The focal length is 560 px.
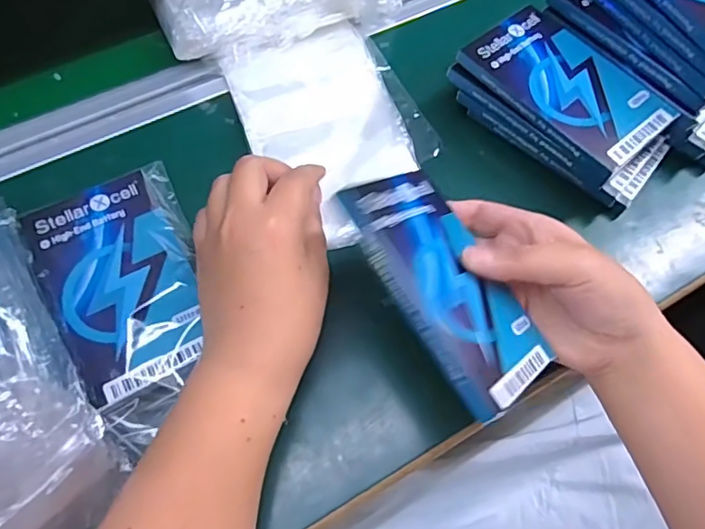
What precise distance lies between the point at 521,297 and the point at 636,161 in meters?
0.14

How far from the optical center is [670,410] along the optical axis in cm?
30.0

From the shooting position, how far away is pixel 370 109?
0.41 m

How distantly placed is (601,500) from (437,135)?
31.4cm

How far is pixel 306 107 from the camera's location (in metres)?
0.41

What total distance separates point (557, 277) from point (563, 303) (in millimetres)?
20

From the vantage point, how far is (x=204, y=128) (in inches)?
16.71

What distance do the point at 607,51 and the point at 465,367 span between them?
265 millimetres

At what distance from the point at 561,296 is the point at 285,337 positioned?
5.87 inches

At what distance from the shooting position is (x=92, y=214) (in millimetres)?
352

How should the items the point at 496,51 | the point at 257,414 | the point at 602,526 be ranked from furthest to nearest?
the point at 602,526
the point at 496,51
the point at 257,414

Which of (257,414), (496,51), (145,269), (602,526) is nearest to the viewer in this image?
(257,414)

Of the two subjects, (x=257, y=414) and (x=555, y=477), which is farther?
(x=555, y=477)

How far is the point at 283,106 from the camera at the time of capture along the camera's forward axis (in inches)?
16.03

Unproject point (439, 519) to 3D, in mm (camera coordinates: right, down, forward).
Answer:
(70, 204, 460)

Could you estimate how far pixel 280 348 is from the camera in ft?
0.94

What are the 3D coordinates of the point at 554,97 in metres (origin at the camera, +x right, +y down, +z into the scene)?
(0.135, -0.111, 0.366)

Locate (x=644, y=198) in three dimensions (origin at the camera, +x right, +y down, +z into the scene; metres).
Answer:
(0.215, -0.049, 0.405)

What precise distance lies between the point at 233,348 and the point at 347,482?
4.18 inches

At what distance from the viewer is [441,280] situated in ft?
0.96

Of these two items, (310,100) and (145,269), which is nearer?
(145,269)

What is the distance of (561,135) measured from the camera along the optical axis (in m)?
0.36

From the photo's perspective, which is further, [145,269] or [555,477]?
[555,477]
